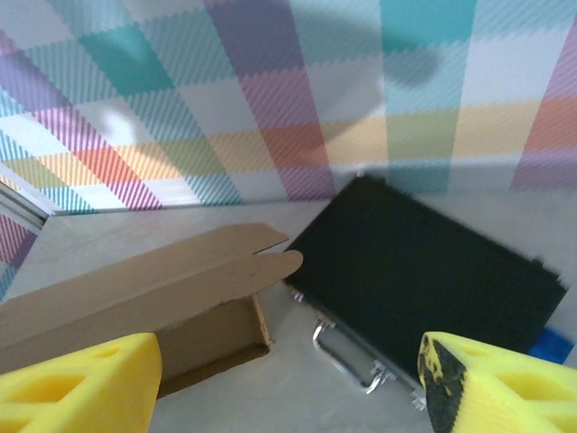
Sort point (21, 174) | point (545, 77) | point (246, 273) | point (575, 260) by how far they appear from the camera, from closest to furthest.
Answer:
point (246, 273) < point (545, 77) < point (575, 260) < point (21, 174)

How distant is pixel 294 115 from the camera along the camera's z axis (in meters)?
0.478

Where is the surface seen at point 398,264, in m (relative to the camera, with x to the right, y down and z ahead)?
(0.145, 0.059, 0.447)

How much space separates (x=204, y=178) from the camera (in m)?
0.620

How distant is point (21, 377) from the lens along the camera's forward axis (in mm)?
69

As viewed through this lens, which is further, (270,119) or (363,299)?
(270,119)

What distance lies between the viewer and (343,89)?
43.3 cm

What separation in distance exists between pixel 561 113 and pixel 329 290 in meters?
0.349

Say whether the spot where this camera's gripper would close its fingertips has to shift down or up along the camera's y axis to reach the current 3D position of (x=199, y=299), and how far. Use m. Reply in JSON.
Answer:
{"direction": "down", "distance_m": 0.028}

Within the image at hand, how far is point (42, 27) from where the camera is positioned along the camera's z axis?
413 millimetres

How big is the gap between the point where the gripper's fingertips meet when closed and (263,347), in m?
0.432

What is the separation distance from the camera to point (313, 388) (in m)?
0.456

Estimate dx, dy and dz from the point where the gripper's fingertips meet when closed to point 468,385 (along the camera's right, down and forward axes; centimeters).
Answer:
(3.5, -0.2, -2.3)

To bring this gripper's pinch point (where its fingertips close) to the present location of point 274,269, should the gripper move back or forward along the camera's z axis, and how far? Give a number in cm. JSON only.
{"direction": "forward", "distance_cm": 21.1}

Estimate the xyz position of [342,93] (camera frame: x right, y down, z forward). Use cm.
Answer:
(7.1, -15.4, 43.7)

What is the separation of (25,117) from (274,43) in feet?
1.403

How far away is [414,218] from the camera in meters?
0.476

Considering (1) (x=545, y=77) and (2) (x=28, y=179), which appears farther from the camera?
(2) (x=28, y=179)

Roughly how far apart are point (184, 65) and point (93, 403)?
439 millimetres

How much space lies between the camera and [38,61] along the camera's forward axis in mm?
456

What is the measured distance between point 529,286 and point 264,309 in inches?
13.42

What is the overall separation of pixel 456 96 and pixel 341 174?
201 millimetres

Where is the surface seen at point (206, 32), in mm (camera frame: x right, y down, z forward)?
(-87, -207, 392)

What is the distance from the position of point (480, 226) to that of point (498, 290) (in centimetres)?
14.1

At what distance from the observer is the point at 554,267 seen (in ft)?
1.499

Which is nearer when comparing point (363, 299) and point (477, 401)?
point (477, 401)

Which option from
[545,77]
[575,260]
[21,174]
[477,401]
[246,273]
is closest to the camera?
[477,401]
